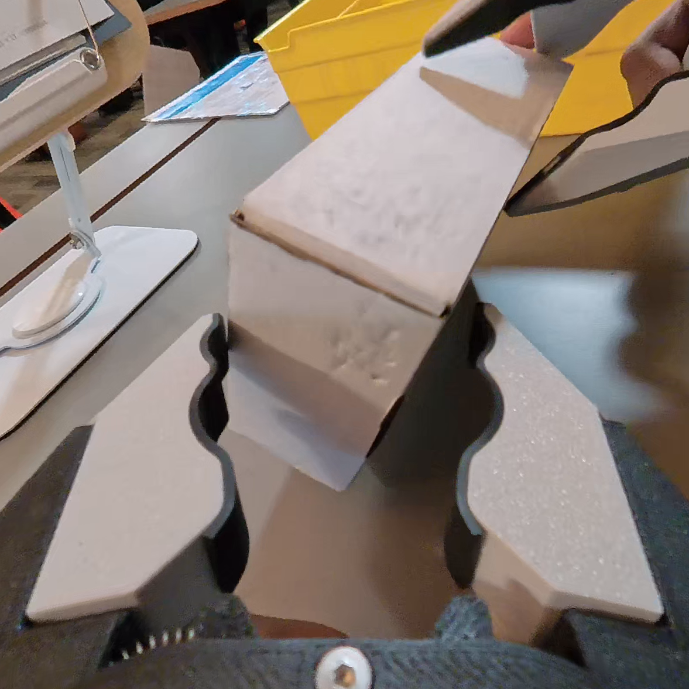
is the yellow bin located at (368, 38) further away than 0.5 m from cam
no
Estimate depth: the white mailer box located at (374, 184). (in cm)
11.7 cm
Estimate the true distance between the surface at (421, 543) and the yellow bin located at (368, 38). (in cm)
32.5 cm
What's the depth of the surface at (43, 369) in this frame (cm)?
33.6 cm
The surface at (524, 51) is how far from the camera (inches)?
7.2 in
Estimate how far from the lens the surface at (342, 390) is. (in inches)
4.9 in
